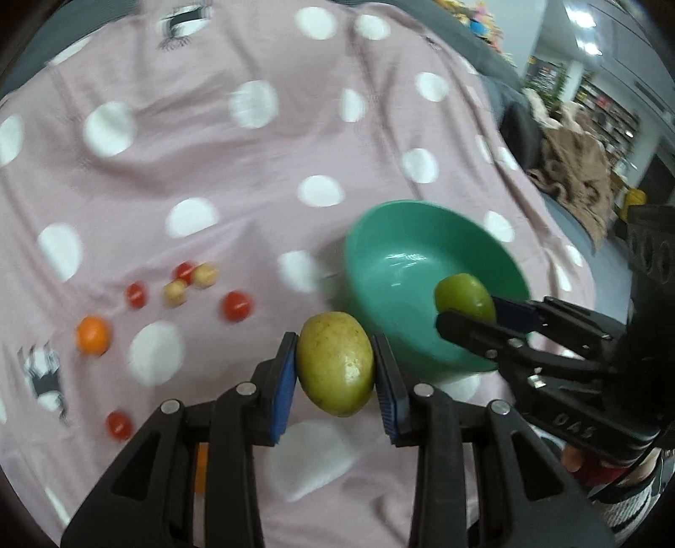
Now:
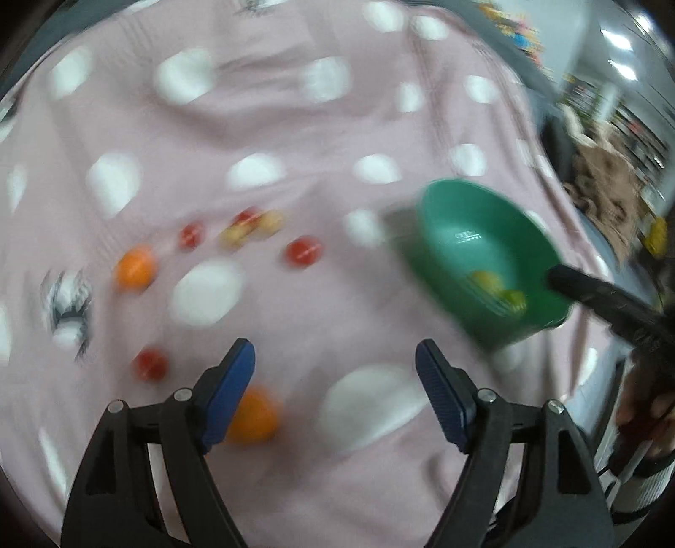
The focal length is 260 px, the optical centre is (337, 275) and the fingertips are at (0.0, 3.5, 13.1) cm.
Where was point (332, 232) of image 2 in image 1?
[266, 277]
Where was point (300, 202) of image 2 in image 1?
[235, 247]
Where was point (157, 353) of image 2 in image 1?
[123, 413]
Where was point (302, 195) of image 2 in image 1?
[237, 238]
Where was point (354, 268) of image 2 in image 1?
[288, 316]
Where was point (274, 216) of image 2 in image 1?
[209, 267]
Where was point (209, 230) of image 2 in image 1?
[151, 288]
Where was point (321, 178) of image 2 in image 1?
[257, 215]
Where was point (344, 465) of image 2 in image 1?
[291, 510]
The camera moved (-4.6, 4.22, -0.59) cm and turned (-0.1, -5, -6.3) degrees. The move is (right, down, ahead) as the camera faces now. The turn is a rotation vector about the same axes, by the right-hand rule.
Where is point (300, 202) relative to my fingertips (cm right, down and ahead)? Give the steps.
Same point in image 1: (235, 247)
Lens distortion: too large to triangulate
Depth ≈ 30.5 cm
Right of the camera ≈ -4.6 cm
Down from the camera ≈ -8.9 cm
From the fingertips = (right, down, depth) - fingertips = (-4.6, -8.9, 30.5) - (0.0, 3.5, 13.1) = (-4.6, -12.4, 17.4) cm
Would closing now pinch that exact spot? no
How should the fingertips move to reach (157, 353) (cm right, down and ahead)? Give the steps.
Same point in image 1: (123, 413)
Lens distortion: too large to triangulate
Depth ≈ 17.0 cm
Right of the camera ≈ -15.0 cm
Down from the camera ≈ 6.5 cm
From the fingertips = (right, down, depth) - fingertips = (-15.0, 6.5, 17.0) - (0.0, 3.5, 13.1) = (-15.0, 3.0, 3.9) cm
Would closing now pinch that exact spot? no
